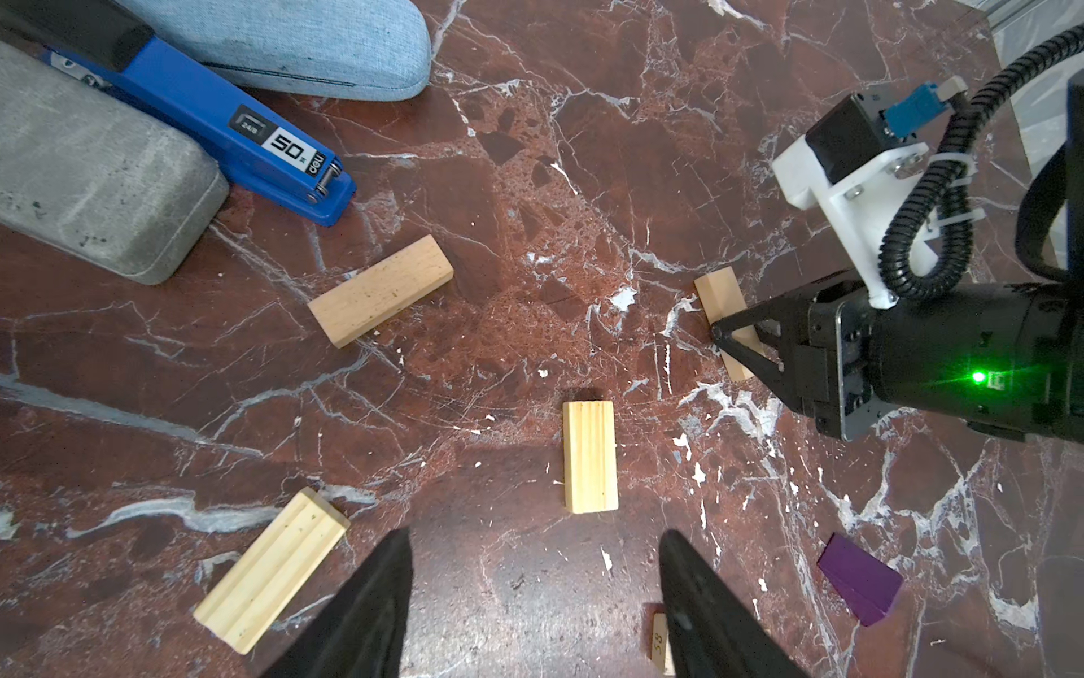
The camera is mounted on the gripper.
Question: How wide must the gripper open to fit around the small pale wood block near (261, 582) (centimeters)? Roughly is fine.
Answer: Something like 3 cm.

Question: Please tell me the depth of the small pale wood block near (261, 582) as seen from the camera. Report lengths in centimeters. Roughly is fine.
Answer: 18 cm from the camera.

